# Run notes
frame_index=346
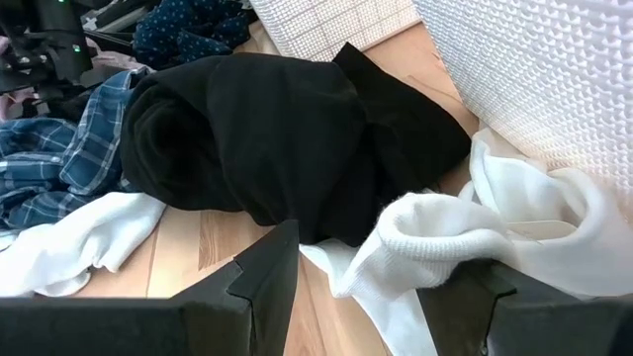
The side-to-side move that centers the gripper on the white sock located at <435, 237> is 0.016 m right.
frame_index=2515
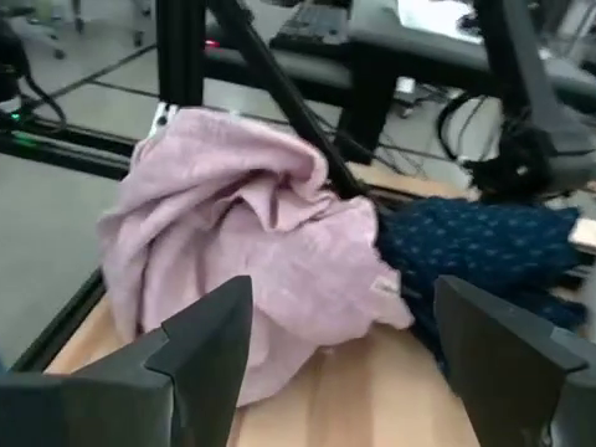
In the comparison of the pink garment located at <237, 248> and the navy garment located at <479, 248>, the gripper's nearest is the pink garment.
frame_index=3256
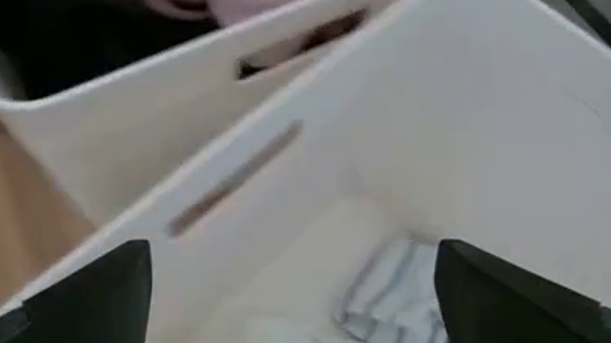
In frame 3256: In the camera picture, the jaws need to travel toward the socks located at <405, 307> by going down.
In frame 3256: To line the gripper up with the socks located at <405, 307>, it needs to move 0.107 m right.
